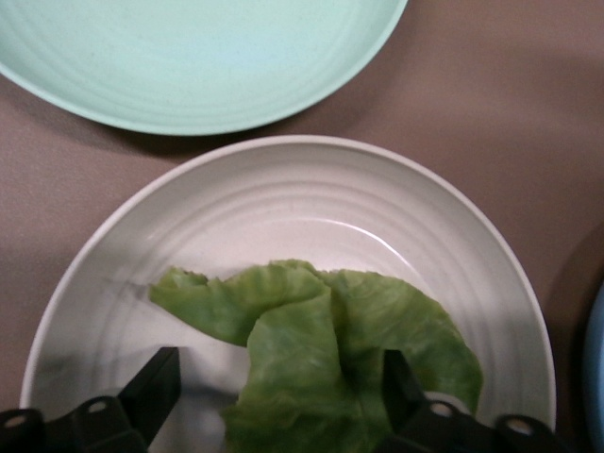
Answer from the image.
The end effector points straight at the pale mint-green plate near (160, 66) after shifting 5.0 cm left and 13.2 cm up.
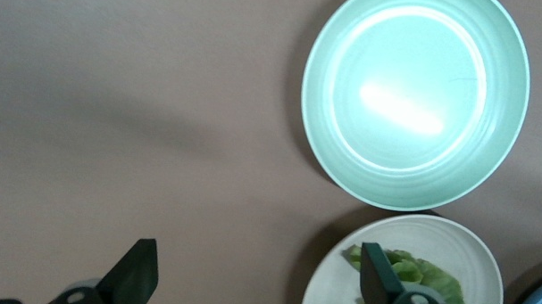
The end effector points straight at the wrinkled green lettuce near (412, 270) after shifting 13.4 cm right and 8.6 cm down.
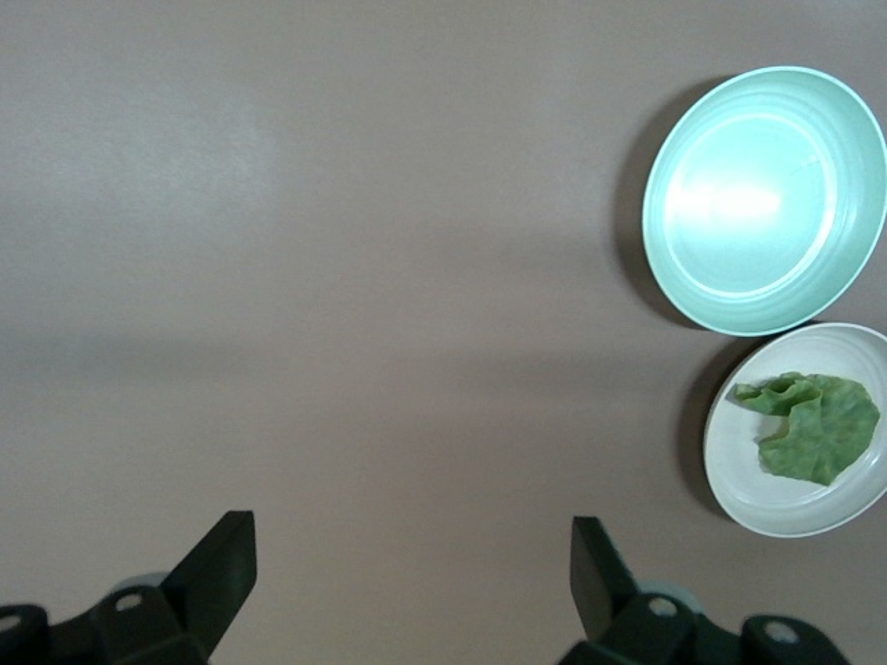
The end effector points straight at the pale mint-green plate near (765, 197) after shifting 26.2 cm right and 15.1 cm up.
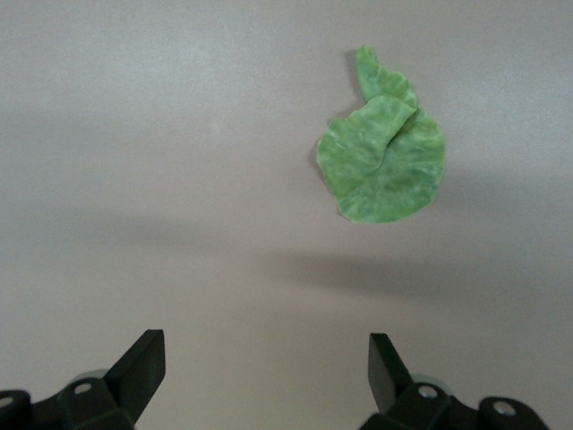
The end effector points straight at the wrinkled green lettuce near (380, 159) after shifting 9.0 cm right and 10.2 cm up.
